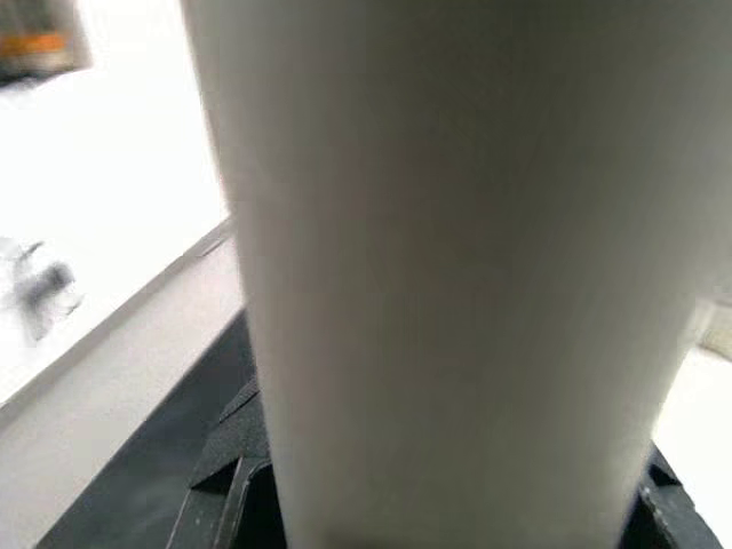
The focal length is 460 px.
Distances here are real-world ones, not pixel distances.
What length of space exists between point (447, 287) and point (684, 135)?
2.7 centimetres

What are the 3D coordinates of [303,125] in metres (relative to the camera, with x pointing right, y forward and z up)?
(-0.006, 0.045, 0.014)

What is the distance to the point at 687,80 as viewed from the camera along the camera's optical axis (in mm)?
42

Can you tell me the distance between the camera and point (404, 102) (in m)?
0.042

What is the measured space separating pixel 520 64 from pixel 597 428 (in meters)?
0.043

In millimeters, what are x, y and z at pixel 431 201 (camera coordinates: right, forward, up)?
(7, 45, 7)

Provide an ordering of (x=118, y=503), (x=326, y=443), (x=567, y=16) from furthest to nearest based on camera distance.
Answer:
1. (x=118, y=503)
2. (x=326, y=443)
3. (x=567, y=16)

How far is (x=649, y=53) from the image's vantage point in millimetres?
40

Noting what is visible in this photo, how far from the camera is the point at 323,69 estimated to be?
4.3cm

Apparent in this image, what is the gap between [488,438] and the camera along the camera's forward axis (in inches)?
2.24

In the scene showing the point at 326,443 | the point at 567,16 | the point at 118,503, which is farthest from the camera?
the point at 118,503

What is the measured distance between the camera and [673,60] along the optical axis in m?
0.041

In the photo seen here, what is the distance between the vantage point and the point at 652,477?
0.215 ft

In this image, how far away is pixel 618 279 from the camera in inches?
1.90

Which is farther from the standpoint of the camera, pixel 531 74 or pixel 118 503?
pixel 118 503

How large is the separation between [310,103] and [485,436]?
4.3 centimetres

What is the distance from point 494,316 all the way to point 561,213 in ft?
0.042

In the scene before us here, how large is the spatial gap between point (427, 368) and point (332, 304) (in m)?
0.013

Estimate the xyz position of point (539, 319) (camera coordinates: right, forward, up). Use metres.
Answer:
(0.019, 0.050, -0.005)

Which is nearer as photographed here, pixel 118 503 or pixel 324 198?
pixel 324 198

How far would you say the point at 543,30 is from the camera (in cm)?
4.0

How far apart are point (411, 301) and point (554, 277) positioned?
0.015 metres

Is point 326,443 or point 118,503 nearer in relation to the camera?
point 326,443
